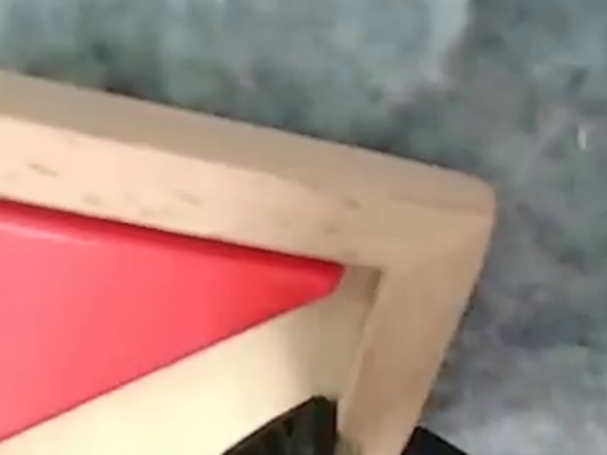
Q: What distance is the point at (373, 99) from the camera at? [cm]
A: Somewhere near 9.7cm.
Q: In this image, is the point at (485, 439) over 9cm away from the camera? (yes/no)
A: yes
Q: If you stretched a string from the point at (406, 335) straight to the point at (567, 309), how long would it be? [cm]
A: Roughly 2.4cm in a straight line.
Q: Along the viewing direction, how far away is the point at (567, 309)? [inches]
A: Close to 4.5in.
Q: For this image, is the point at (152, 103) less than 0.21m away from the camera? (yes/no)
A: yes
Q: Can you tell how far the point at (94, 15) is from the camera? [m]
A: Estimated at 0.095m.
